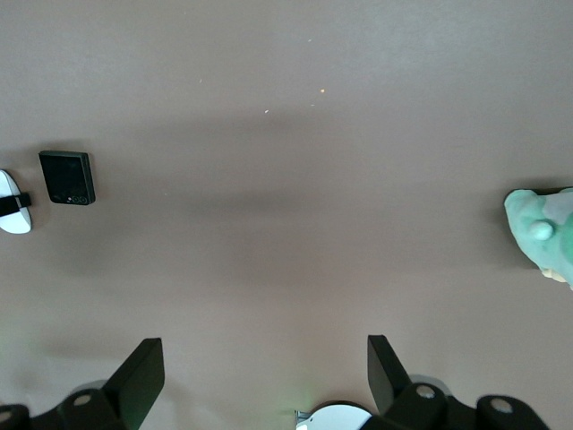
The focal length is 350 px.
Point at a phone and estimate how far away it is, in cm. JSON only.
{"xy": [67, 177], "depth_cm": 53.7}
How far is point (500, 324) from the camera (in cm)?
55.1
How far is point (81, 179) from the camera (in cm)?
53.5
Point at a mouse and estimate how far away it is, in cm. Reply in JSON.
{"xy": [11, 215], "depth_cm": 58.3}
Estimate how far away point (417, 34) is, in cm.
41.5
